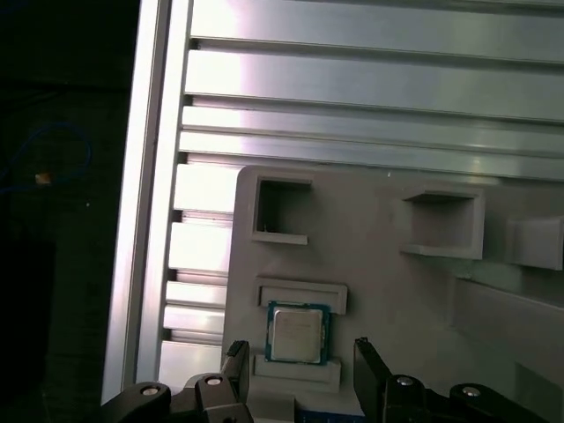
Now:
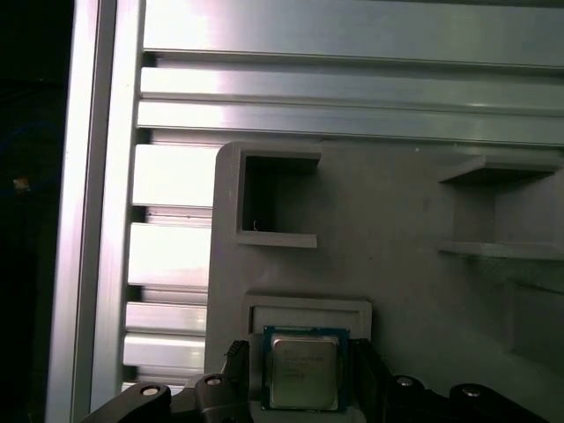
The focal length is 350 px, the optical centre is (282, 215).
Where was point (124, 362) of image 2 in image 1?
[164, 326]
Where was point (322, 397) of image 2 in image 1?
[309, 353]
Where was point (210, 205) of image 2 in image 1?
[231, 212]
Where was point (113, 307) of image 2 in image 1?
[157, 286]
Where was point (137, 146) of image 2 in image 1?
[178, 166]
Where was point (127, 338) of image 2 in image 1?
[166, 309]
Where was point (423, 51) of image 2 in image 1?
[395, 100]
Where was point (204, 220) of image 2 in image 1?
[225, 222]
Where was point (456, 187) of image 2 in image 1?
[415, 204]
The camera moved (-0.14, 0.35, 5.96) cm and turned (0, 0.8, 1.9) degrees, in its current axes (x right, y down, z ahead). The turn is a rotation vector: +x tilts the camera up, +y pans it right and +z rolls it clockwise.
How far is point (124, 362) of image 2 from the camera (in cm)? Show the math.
In image 1: (164, 326)
Lens distortion: small
With the camera's turn undone = (164, 326) rotated by (0, -0.8, -1.9) degrees = (162, 330)
Shift in x = 162 - 124 = 38 px
Pixels from centre = 162 - 282 = -120 px
Depth = (focal length * move right - pixels from centre * move ahead) / shift = (350 * (-0.14) - (-120) * 5.96) / 38 = (-49 - (-715.2)) / 38 = 666.2 / 38 = 17.5 cm
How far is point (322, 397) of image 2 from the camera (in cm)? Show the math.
In image 1: (309, 353)
Lens distortion: small
With the camera's turn undone = (309, 353) rotated by (0, -0.8, -1.9) degrees = (309, 352)
Shift in y = 352 - 397 = -45 px
Pixels from centre = 352 - 215 = 137 px
Depth = (focal length * move down - pixels from centre * move ahead) / shift = (350 * 0.35 - 137 * 5.96) / (-45) = (122.5 - 816.52) / (-45) = -694.02 / (-45) = 15.4 cm
